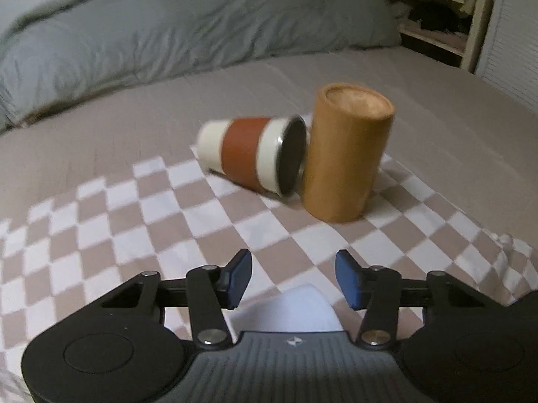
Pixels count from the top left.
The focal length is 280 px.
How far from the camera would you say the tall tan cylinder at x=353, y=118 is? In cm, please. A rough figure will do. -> 20 cm
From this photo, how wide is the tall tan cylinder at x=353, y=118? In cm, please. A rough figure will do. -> 6 cm
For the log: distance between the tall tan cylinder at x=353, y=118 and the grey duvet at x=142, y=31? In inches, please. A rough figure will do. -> 32 in
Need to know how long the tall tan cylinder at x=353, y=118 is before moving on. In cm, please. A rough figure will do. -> 13 cm
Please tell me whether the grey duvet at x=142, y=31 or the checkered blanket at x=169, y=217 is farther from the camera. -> the grey duvet
